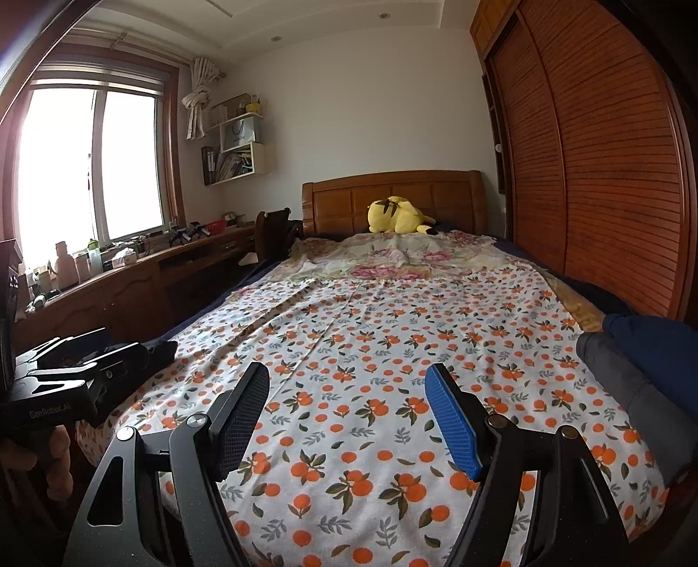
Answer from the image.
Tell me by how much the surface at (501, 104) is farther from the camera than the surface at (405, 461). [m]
1.00 meters

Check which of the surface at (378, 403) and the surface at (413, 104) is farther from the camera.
The surface at (413, 104)

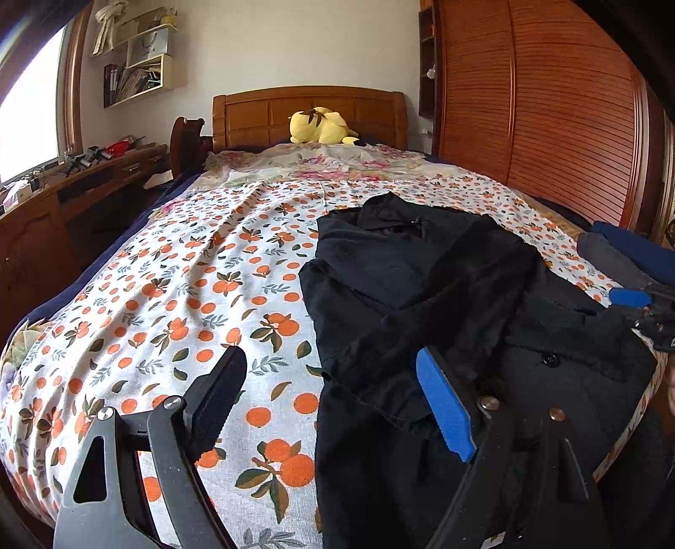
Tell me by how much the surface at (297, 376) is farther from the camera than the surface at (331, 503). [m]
0.11 meters

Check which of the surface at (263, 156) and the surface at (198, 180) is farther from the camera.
The surface at (263, 156)

